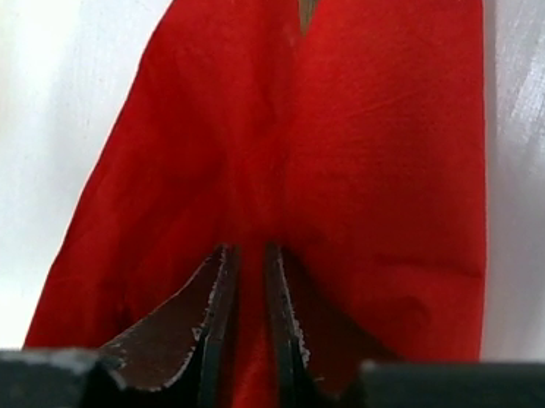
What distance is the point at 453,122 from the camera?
0.383ft

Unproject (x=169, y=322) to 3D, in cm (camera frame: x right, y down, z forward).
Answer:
(-1.7, 1.9, 9.4)

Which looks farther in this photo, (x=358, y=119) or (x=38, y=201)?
(x=38, y=201)

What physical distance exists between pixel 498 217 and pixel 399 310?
3.0 cm

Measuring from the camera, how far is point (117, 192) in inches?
5.89

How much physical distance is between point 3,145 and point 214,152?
4.41 inches

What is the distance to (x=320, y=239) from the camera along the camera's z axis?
5.16 inches

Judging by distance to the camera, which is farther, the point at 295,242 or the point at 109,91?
the point at 109,91

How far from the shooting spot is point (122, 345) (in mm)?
84

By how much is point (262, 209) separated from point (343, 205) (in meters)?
0.02

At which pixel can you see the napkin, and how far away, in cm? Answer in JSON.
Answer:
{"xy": [377, 136], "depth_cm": 12.1}

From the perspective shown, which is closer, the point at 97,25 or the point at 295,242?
the point at 295,242

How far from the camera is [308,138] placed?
0.13 metres

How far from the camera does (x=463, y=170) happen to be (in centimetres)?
11.8

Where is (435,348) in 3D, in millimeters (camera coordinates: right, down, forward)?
(36, 32, 126)

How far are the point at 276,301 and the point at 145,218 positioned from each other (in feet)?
0.17

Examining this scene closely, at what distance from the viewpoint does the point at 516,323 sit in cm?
12.8

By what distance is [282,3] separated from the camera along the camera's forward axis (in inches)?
5.21
